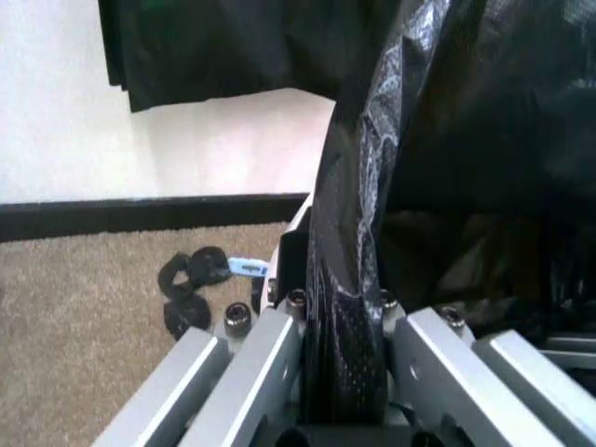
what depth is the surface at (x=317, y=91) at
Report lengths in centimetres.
41.9 centimetres.
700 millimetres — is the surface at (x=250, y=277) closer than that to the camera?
Yes.
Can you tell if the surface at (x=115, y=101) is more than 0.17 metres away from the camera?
Yes.
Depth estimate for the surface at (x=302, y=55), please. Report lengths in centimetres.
37.9 centimetres.
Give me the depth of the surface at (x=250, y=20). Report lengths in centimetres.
32.3 centimetres.
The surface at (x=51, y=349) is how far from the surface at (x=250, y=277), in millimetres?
273 millimetres.
